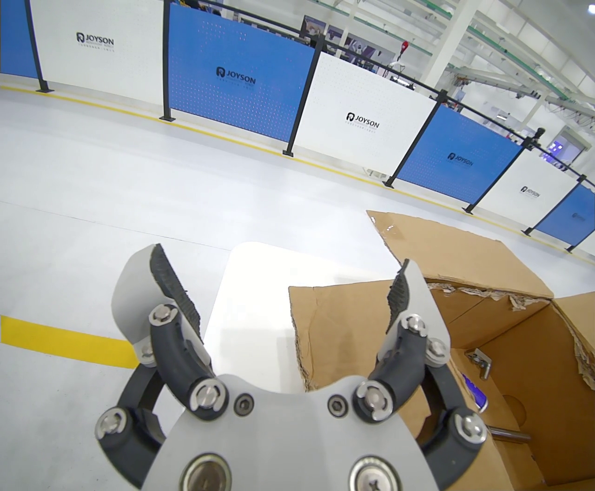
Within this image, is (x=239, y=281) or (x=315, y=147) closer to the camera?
(x=239, y=281)

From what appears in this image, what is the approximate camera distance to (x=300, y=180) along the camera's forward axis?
7.913 ft

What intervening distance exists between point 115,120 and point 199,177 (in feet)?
4.09

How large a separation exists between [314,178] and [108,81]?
8.216 ft

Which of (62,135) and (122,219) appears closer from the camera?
(122,219)

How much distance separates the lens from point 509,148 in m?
2.66

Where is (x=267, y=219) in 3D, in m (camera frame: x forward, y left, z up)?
(1.686, 0.160, 0.236)

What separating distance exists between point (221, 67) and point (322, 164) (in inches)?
61.72

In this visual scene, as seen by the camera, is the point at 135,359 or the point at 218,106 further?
the point at 218,106

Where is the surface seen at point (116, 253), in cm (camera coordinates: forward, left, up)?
(108.4, 86.1, -1.3)

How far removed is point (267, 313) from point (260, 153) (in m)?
2.61

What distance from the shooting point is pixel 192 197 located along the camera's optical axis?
1.59 metres

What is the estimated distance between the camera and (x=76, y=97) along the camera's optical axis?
2241 mm

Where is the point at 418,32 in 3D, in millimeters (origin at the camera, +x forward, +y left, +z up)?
(4760, -3027, 5120)

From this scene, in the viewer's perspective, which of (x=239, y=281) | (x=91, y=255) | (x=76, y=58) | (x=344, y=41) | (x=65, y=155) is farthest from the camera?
(x=344, y=41)

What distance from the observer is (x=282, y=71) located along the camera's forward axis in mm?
2217

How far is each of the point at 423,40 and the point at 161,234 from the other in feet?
22.94

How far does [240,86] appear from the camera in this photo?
7.559 ft

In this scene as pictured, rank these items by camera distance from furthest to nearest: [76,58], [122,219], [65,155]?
[76,58] → [65,155] → [122,219]

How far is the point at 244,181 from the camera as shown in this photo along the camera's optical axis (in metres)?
2.00

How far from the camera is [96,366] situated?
2.428 ft

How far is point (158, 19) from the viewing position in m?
1.91

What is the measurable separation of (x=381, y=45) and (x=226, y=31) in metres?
5.06
